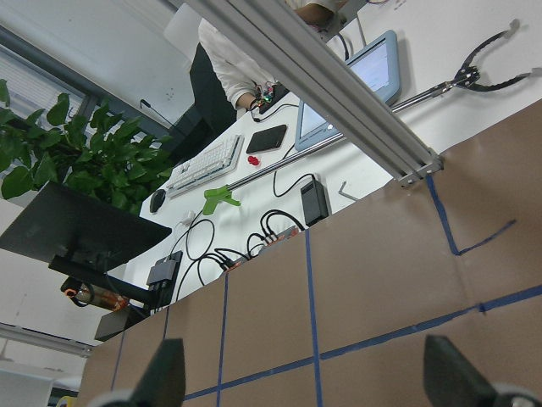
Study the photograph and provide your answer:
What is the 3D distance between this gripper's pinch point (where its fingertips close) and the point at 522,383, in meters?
0.353

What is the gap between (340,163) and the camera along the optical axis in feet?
2.803

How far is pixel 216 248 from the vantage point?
1086 mm

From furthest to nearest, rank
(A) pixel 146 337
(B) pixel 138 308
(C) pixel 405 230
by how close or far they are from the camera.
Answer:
(B) pixel 138 308 > (A) pixel 146 337 > (C) pixel 405 230

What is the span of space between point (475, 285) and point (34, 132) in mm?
2796

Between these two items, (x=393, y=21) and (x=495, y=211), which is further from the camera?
(x=393, y=21)

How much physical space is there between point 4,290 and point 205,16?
2.287 metres

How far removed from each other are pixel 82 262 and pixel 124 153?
1.823 m

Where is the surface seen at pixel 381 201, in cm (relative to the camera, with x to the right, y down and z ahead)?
(16.9, 0.1, 62.6)

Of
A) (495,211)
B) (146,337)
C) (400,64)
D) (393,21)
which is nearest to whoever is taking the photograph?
(495,211)

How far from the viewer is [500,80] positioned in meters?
0.649

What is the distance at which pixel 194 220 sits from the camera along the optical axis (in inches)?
49.79

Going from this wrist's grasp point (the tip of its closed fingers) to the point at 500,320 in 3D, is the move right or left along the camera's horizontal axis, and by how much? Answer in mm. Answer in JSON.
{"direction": "right", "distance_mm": 237}

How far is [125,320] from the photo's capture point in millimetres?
1154

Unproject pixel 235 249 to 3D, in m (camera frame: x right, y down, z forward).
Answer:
(-0.105, 0.125, 1.008)

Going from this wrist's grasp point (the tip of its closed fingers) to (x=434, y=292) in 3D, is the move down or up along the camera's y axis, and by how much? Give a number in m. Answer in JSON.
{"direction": "down", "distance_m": 0.056}

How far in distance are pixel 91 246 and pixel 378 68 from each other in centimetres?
86.4

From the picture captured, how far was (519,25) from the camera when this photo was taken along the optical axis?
2.197ft

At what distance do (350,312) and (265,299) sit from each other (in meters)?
0.200

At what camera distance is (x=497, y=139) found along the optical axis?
0.525m

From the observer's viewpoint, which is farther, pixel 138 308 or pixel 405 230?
pixel 138 308

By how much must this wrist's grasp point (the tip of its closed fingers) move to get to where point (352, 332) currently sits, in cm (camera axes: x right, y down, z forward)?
(9.9, 12.9, 40.2)

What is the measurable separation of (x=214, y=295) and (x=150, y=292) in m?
0.422

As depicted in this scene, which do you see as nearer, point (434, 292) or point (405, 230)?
point (434, 292)

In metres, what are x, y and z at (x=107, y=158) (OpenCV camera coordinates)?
(-1.176, -0.298, 2.729)

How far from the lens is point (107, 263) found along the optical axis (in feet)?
3.701

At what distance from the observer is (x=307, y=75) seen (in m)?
0.447
